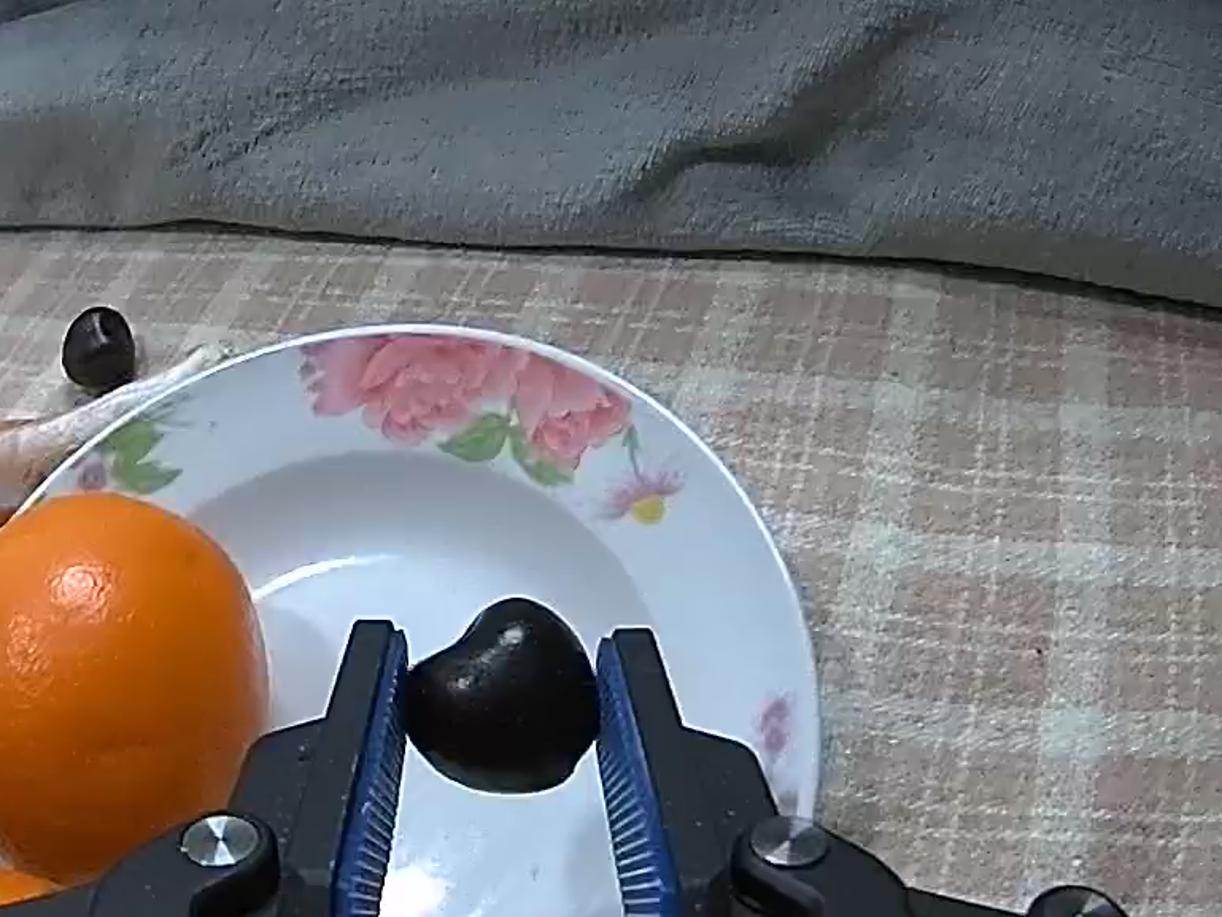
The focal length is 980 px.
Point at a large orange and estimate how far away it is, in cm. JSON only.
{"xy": [97, 641], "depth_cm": 14.3}
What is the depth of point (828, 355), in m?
0.226
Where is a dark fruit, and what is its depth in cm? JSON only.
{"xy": [502, 706], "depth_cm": 11.0}
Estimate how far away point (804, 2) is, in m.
0.216
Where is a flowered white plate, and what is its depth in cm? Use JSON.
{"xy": [415, 475], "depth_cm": 20.8}
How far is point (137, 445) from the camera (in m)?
0.214
